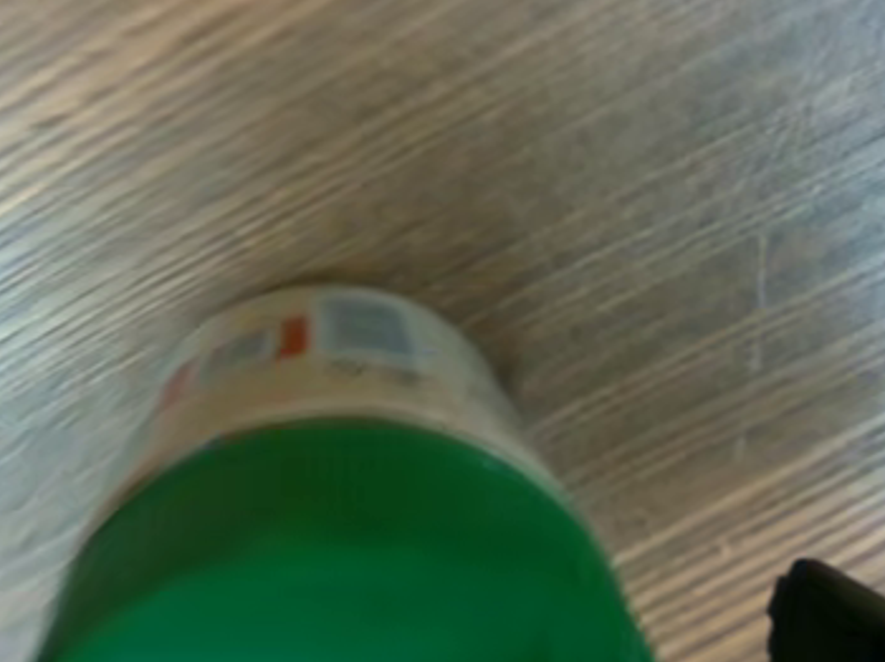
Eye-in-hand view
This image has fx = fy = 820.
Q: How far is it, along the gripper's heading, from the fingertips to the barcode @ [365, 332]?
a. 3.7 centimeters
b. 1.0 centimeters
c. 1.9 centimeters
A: a
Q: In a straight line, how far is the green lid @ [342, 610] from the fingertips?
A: 3.1 centimeters
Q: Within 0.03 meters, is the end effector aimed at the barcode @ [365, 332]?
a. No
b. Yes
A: b
